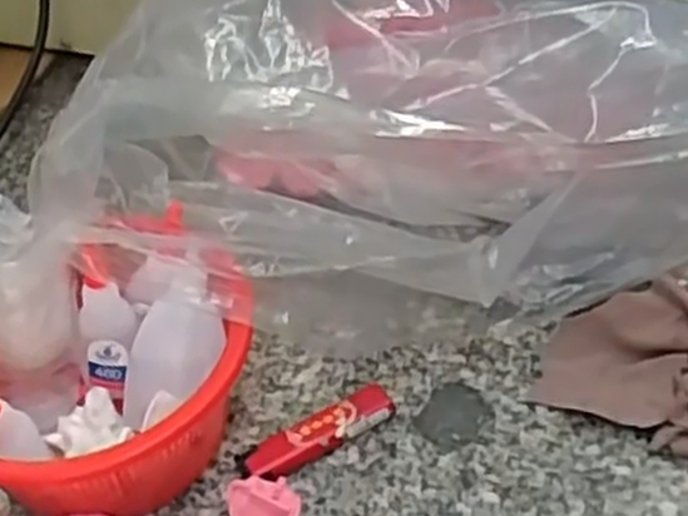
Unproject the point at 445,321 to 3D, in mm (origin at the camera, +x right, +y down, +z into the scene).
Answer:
(50, 31, 499)

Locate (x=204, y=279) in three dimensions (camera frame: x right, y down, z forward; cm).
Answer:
(-5.8, 0.9, 41.4)

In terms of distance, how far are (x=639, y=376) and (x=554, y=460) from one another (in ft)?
0.197

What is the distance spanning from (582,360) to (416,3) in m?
0.183

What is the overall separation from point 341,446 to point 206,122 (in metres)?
0.158

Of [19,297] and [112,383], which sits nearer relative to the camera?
[19,297]

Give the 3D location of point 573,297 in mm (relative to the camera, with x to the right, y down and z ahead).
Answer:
(106, 18, 465)

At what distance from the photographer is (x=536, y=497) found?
0.428 metres

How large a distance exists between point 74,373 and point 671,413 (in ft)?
0.897

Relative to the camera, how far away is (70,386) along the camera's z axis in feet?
1.559

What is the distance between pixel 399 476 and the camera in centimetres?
44.3

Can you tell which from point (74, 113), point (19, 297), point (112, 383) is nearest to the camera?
point (74, 113)

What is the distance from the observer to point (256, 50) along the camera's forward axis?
0.418m

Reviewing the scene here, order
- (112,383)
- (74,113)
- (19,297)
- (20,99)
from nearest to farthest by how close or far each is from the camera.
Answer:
(74,113) → (19,297) → (112,383) → (20,99)

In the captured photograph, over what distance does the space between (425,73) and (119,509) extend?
229 mm

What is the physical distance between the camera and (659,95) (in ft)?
1.326

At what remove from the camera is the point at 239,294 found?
0.417 metres

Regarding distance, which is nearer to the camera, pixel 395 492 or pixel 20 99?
pixel 395 492

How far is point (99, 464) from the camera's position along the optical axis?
0.377m

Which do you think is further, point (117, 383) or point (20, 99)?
point (20, 99)

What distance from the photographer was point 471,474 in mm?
440

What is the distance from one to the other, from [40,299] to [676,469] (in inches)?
11.12

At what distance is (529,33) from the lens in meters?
0.439
